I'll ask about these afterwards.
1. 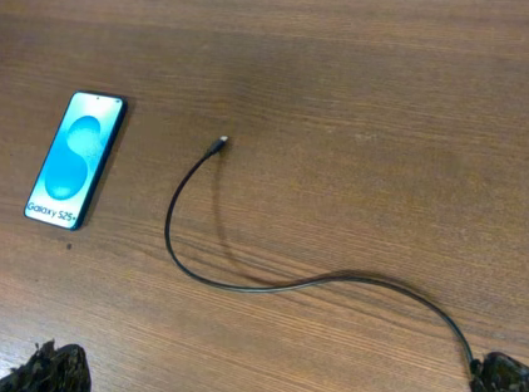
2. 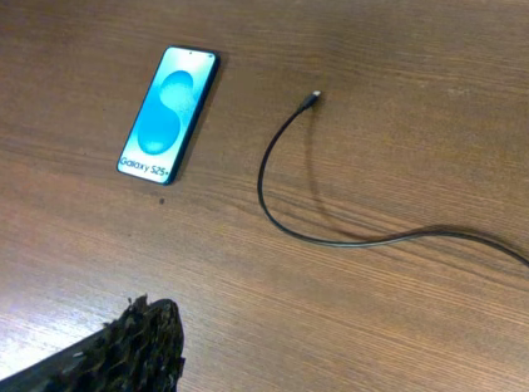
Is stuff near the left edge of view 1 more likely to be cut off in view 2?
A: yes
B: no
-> B
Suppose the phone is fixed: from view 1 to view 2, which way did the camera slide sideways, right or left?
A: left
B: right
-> A
